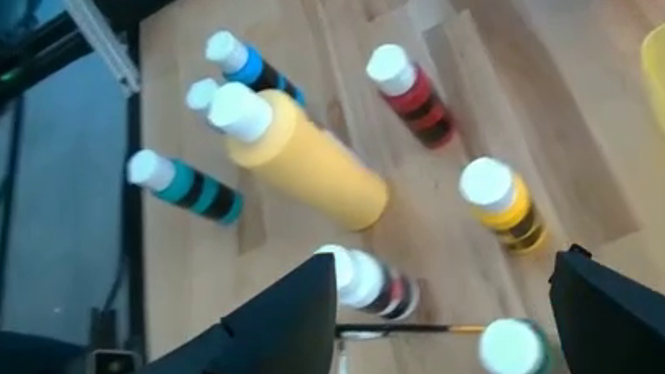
Need the camera-distance difference: the black-and-white bottle at (365, 280) minus the spot at (321, 332). (Unit: mm) A rough figure will do. Reply in plain English.
Answer: Behind the spot at (321, 332), at a greater camera distance, sits the black-and-white bottle at (365, 280), by 220 mm.
Depth to the spot at (392, 28), please. (Unit: mm) A rough figure will do. Reply in plain English.
Answer: The distance from the camera to the spot at (392, 28) is 473 mm.
Check whether the distance from the camera to the green-capped bottle at (512, 352) is below 500 mm.
Answer: Yes
Between the spot at (166, 221) and the spot at (0, 21), which is further from where the shot was taken? Reply in plain English.
Answer: Ranking the spot at (0, 21) and the spot at (166, 221) by depth, the farther comes out as the spot at (0, 21).
Estimate depth: the spot at (426, 326). (Unit: mm) A rough figure will do. Reply in plain English.
Answer: The camera sees the spot at (426, 326) at a depth of 359 mm.
What's the length of the vector from the black-and-white bottle at (365, 280) to the green-capped bottle at (512, 352), in mm? A rough figure will do. Reply in plain English.
Answer: Between the black-and-white bottle at (365, 280) and the green-capped bottle at (512, 352), the distance is 101 mm.
